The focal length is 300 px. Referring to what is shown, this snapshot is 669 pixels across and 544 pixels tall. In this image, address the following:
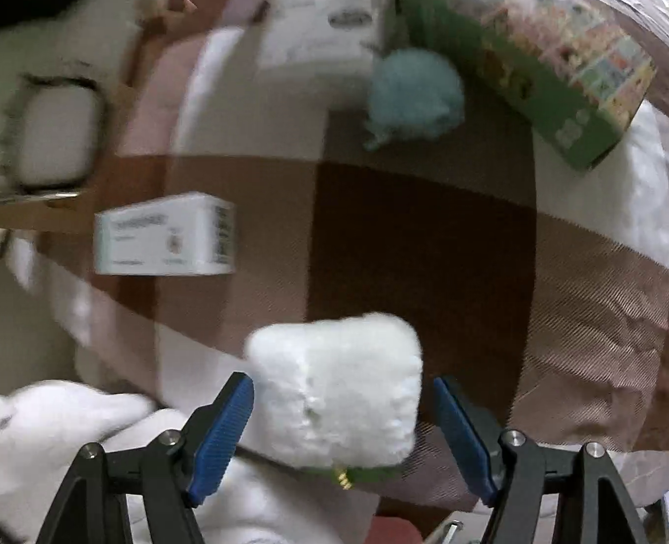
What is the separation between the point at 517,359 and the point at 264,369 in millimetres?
110

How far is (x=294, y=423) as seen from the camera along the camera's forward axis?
0.371 feet

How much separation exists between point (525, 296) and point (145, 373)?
0.230 meters

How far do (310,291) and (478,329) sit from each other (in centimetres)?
7.7

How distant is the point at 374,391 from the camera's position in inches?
4.20

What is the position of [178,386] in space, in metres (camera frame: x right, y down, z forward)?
(-0.099, 0.070, 0.163)

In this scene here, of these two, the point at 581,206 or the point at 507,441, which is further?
the point at 581,206

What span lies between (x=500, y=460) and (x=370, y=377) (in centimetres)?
5.7

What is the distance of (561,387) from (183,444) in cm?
15.4

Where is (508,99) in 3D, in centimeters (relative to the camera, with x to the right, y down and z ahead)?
(7.9, -8.2, 10.7)

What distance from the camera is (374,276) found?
13.0 cm

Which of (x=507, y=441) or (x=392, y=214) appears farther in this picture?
(x=392, y=214)

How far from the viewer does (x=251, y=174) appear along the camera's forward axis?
148 millimetres

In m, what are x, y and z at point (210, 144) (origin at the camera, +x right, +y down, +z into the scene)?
(-0.073, -0.075, 0.156)

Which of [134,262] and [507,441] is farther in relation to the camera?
[134,262]

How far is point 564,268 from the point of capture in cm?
10.6

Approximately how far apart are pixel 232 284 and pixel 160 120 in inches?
5.42

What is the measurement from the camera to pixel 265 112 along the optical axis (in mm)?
146

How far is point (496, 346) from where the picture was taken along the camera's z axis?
115 millimetres

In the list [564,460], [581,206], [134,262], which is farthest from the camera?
[134,262]

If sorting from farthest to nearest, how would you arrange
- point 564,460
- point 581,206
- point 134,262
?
point 134,262, point 581,206, point 564,460

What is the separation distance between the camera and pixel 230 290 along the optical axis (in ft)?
0.494

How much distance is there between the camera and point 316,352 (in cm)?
11.4
